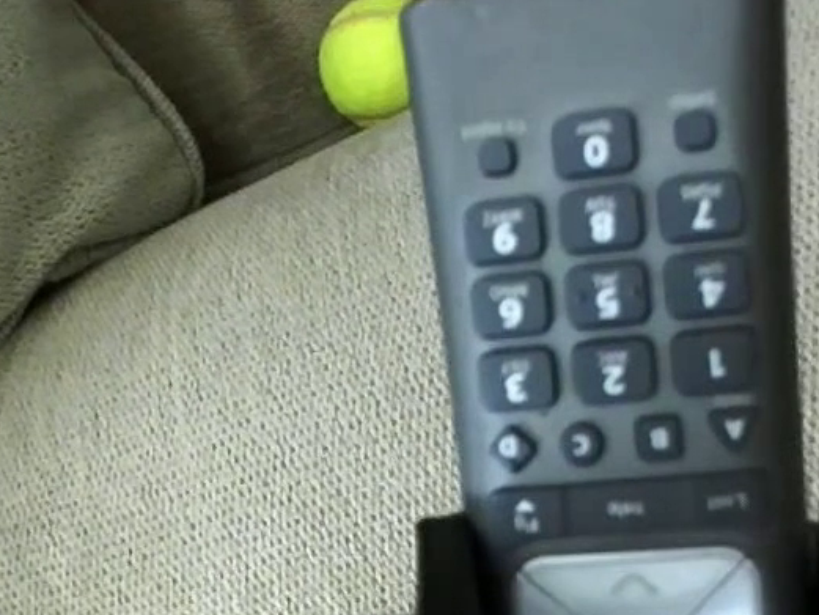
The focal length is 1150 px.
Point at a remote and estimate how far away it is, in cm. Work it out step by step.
Location: (596, 74)
Edge pixels: (453, 406), (797, 388)
Span in pixels = sqrt((797 - 453)^2 + (406 - 388)^2) = 344 px
True span ≈ 4.4 cm
Distance from the camera = focal length * true span / span in pixels = 1150 * 4.4 / 344 = 14.7 cm
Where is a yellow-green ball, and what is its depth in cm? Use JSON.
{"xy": [367, 90], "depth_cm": 53.7}
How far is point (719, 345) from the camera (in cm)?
14.4
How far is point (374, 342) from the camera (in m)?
0.36
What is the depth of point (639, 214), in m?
0.14
